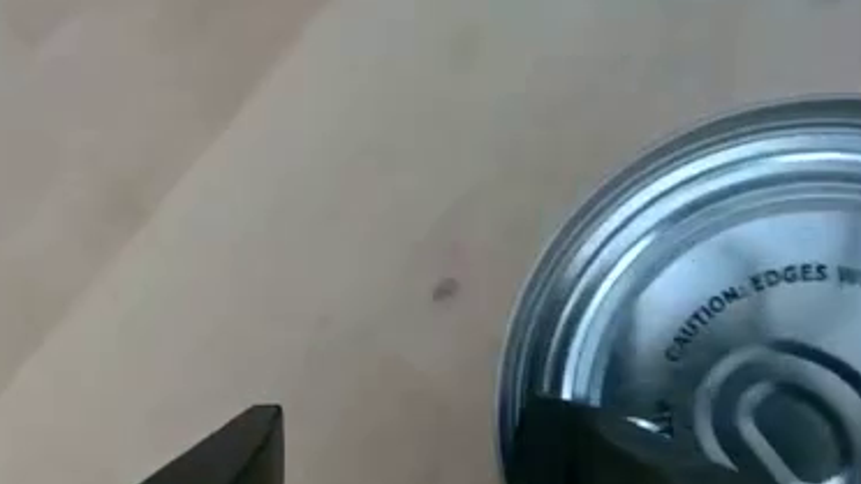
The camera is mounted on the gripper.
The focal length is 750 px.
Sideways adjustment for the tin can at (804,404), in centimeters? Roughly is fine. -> 6 cm to the right.
